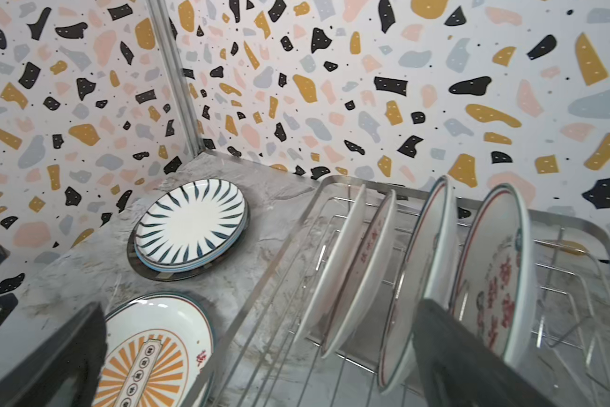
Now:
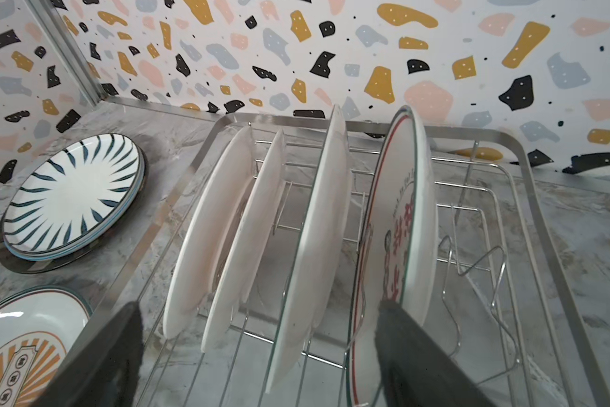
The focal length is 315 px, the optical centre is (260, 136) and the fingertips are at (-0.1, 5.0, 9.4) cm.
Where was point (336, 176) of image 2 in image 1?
[452, 232]
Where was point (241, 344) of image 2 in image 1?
[343, 373]
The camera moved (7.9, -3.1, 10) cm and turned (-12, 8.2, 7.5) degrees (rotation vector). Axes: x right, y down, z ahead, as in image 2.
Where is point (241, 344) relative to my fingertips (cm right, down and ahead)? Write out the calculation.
In image 1: (343, 373)
Lens distortion: small
Without the rotation = (343, 373) rotated by (12, -8.2, -7.5) degrees = (311, 270)
Shift in y = 270 - 344 = -74 px
Pixels from centre = 270 - 136 = 134 px
Depth = (focal length · move down - pixels from centre · move ahead) / shift = (315 · (-3.1) - 134 · 10) / (-74) = (-976.5 - 1340) / (-74) = -2316.5 / (-74) = 31.3 cm
Right of the camera ≈ -1.9 cm
Down from the camera ≈ 19.3 cm
From the fingertips = (right, down, depth) - fingertips = (-1.9, 19.3, 31.3) - (-0.1, 5.0, 9.4) = (-1.8, 14.3, 21.9) cm
Between the fingers? no
